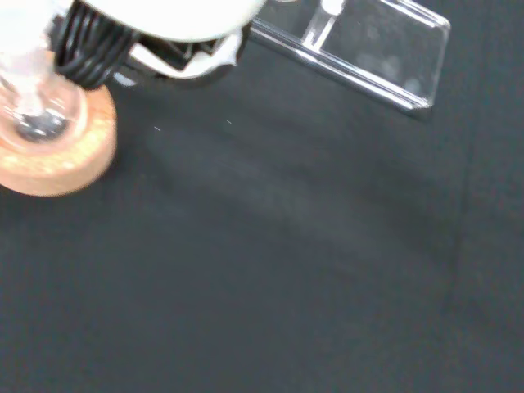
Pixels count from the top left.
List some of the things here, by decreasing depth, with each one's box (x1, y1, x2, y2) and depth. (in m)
- clear plastic tray: [251, 0, 450, 111]; 0.398 m
- round cork base: [0, 87, 116, 196]; 0.268 m

